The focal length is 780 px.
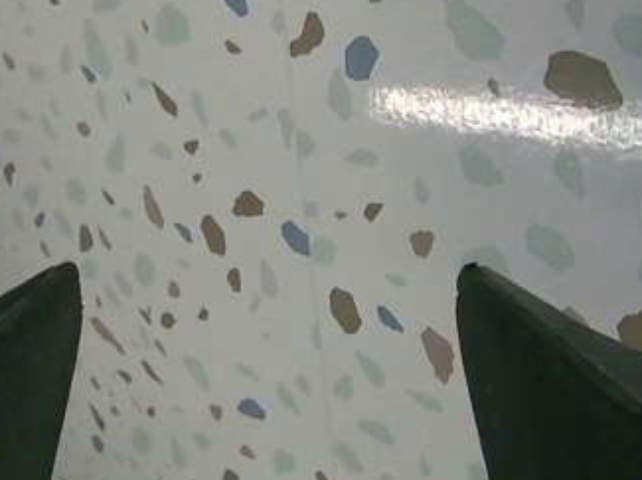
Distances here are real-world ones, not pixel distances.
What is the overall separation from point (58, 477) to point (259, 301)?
0.341m

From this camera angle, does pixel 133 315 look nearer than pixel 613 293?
No

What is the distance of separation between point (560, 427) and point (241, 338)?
25.7 centimetres

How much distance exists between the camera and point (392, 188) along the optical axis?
256 mm

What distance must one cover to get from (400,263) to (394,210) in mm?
20

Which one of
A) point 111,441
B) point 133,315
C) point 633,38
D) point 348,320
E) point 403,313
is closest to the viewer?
point 633,38

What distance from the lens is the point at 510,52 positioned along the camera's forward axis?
210mm

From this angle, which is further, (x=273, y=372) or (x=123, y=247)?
(x=123, y=247)

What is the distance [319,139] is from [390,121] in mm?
33

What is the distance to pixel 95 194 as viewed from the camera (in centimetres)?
38.3

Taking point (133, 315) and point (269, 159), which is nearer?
point (269, 159)

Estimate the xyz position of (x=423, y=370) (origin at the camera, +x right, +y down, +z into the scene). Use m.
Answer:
(0.036, 0.046, 0.281)

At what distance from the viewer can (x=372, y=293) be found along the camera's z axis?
11.11 inches

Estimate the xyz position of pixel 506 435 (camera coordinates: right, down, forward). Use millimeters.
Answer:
(28, 30, 122)

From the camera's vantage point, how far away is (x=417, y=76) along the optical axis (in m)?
0.232

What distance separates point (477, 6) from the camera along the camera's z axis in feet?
0.690

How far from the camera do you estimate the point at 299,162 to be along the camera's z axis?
28.0cm

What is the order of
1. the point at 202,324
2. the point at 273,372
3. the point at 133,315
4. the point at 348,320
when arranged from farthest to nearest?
the point at 133,315 > the point at 202,324 > the point at 273,372 > the point at 348,320

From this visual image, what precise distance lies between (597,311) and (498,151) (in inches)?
2.08

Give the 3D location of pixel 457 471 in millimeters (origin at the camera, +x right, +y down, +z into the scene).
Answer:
(49, 83, 291)

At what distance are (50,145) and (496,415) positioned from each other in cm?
32.5

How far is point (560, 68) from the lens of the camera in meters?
0.202

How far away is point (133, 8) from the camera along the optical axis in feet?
1.005
